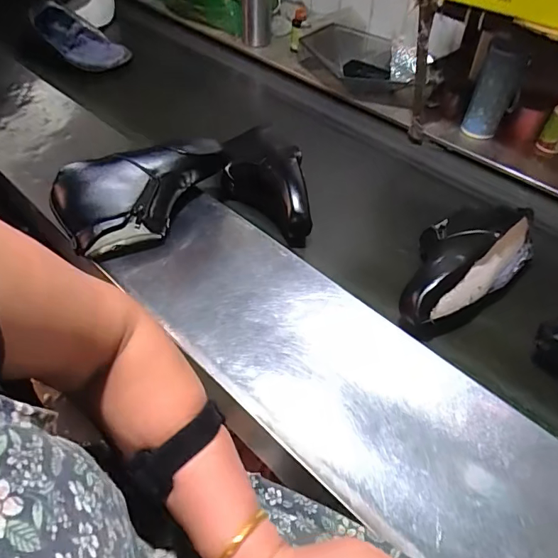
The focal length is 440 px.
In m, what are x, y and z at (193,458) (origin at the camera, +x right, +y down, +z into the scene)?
(-0.061, 0.128, 0.316)

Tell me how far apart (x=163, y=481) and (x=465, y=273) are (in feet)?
1.567

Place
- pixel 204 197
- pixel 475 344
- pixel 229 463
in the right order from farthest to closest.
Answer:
1. pixel 204 197
2. pixel 475 344
3. pixel 229 463

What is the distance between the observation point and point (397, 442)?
50.8 cm

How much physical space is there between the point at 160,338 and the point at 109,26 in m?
1.275

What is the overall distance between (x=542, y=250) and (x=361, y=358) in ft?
1.319

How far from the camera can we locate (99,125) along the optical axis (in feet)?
2.959

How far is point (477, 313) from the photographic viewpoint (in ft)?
2.194

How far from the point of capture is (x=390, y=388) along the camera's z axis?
21.58 inches

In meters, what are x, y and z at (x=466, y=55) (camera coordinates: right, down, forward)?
(0.402, -0.480, 0.953)

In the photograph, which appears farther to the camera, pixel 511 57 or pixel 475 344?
pixel 511 57

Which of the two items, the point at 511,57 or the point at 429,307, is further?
the point at 511,57

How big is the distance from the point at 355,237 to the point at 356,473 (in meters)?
0.471

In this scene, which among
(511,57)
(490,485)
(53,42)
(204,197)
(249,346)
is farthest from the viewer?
(53,42)

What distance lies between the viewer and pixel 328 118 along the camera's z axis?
102.3 centimetres

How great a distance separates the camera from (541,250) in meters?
0.741

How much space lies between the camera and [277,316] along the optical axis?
61.3 centimetres

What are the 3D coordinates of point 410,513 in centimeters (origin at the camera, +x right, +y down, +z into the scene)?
(13.6, 24.2, 45.8)

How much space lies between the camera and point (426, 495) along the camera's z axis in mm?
471

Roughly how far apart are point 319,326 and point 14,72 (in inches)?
38.40

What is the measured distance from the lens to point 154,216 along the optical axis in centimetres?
66.8

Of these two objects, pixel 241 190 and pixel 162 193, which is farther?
pixel 241 190

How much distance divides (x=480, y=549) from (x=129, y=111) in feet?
3.528
